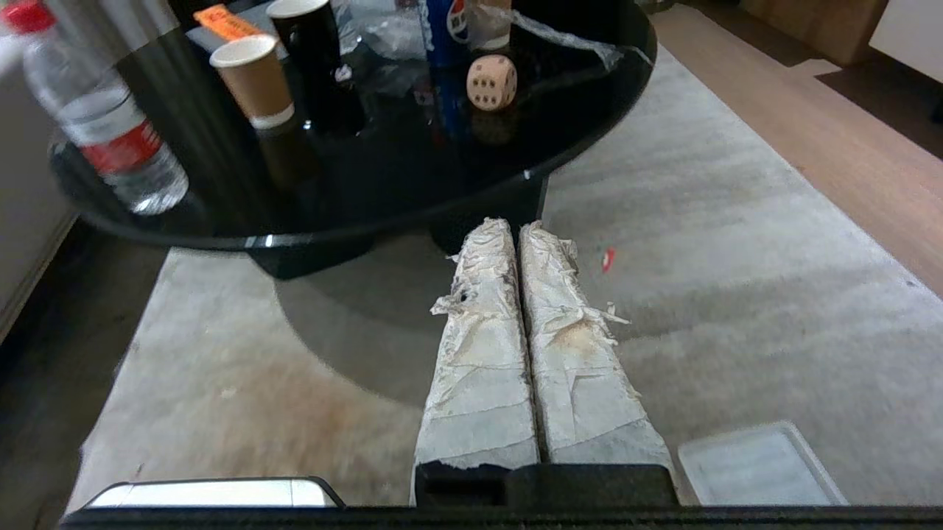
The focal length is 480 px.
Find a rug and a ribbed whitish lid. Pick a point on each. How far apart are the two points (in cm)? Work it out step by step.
Rug: pixel (736, 243), depth ≈ 96.6 cm
Ribbed whitish lid: pixel (759, 464), depth ≈ 68.1 cm
Offset in the image plane ≈ 35.9 cm
Depth offset = 96.6 - 68.1 = 28.5 cm
Straight-line distance = sqrt(offset in the image plane^2 + depth offset^2) = sqrt(35.9^2 + 28.5^2) = 45.8 cm
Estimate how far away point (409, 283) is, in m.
0.997
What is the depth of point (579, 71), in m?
0.653
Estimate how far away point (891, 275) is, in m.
0.879
